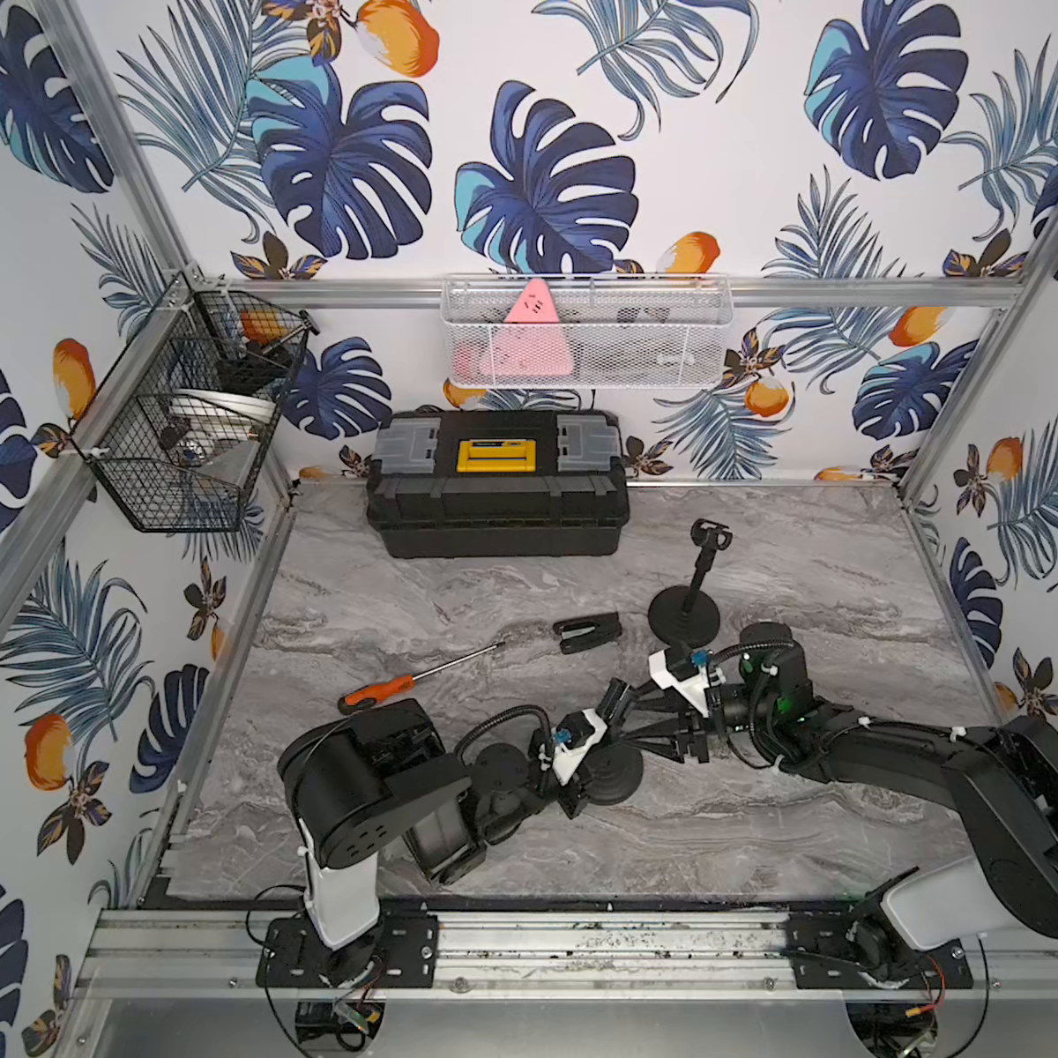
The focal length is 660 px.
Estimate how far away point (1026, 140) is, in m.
0.813
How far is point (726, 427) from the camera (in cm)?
117.5
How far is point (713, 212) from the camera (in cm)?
87.5
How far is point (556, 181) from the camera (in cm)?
84.3
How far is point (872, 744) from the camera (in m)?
0.591
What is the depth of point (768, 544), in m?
1.153
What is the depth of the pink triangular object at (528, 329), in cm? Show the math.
Physical span ≈ 12.2 cm
Opposite edges: (528, 283), (528, 375)
Span in the image = 375 - 283 = 92 px
Distance from the camera = focal length * physical span / span in the image = 660 * 12.2 / 92 = 87.5 cm
